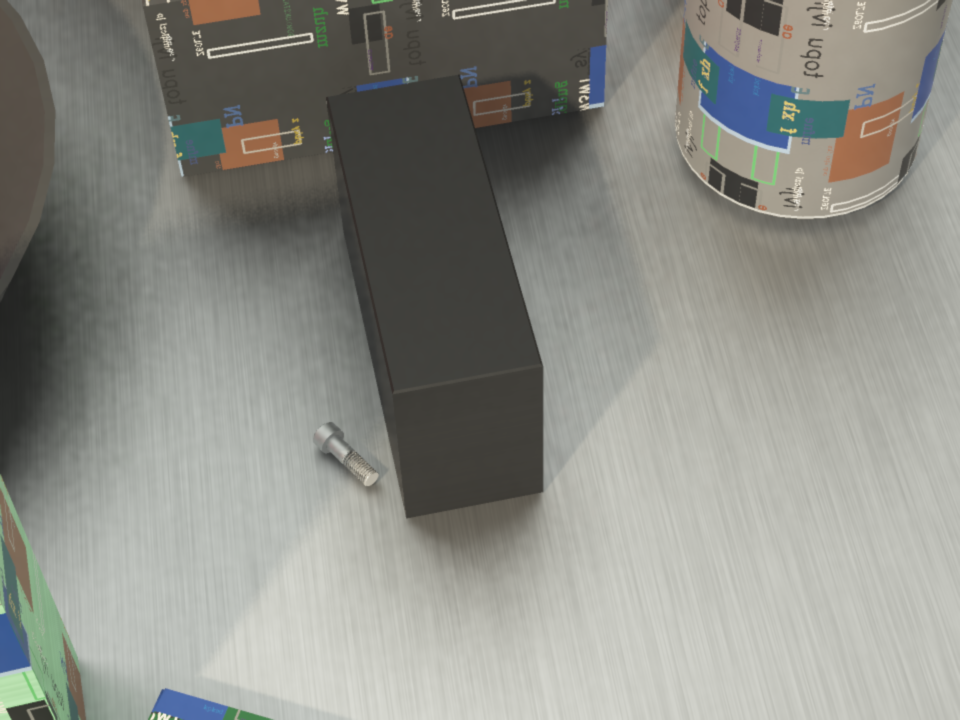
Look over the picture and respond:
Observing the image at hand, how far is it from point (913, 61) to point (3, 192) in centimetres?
26.5

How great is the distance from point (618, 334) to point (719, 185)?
59 mm

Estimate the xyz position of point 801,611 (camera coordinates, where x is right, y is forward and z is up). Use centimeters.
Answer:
(8.2, 48.2, -6.4)

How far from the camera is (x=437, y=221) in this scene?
19.18 inches

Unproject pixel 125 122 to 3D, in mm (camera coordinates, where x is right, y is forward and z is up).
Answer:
(-111, 591, 74)

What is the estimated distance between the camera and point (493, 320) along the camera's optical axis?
46.7cm

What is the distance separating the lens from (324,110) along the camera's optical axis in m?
0.566

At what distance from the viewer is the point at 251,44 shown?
539 mm

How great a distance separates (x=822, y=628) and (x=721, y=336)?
0.095 m

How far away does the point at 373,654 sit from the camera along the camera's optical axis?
47.8cm

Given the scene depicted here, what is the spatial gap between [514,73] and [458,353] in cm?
13.8

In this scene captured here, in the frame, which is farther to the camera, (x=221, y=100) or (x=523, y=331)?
(x=221, y=100)

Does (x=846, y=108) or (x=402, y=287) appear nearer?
(x=402, y=287)

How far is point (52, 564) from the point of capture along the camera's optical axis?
0.496 metres

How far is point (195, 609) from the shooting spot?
0.487 m

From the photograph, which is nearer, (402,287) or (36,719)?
(36,719)

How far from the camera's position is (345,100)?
51.4cm
